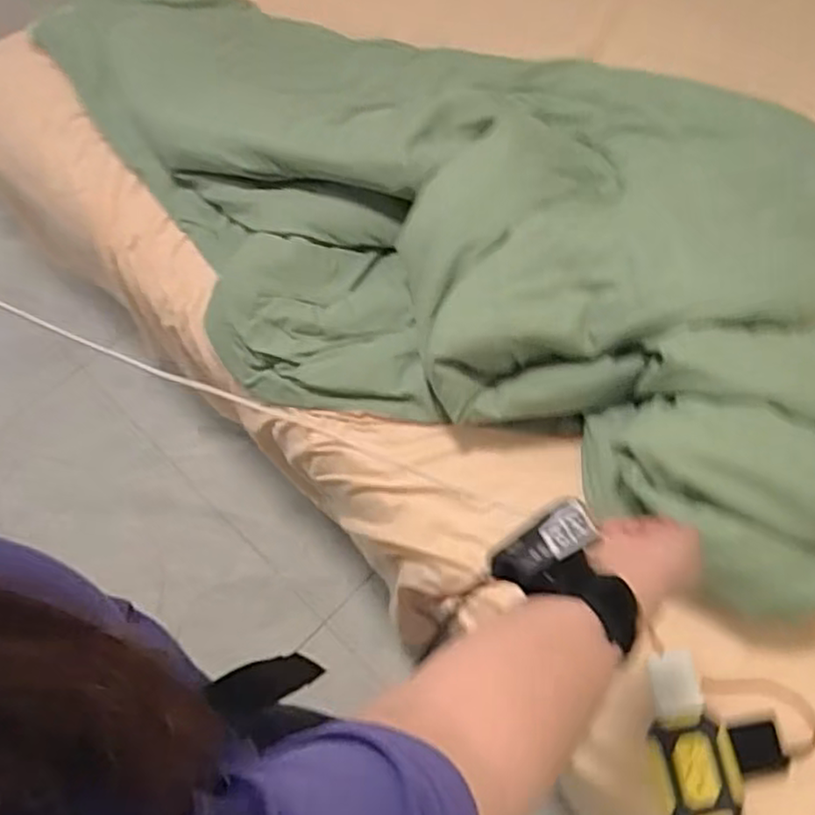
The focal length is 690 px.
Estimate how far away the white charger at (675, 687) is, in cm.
75.1
